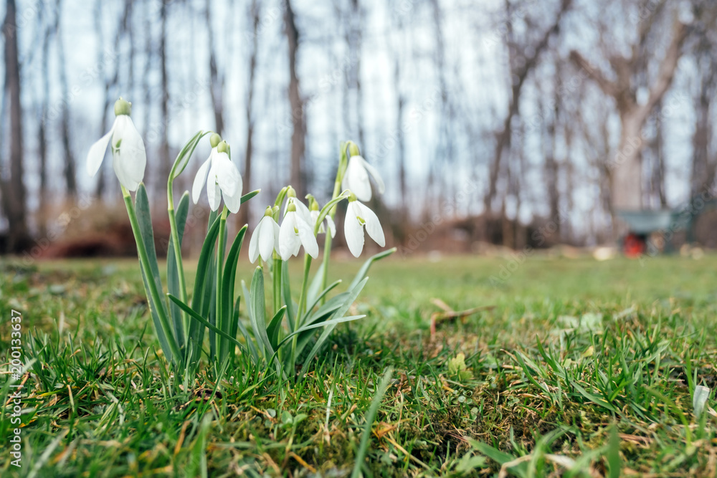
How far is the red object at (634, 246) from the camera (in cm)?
621.7
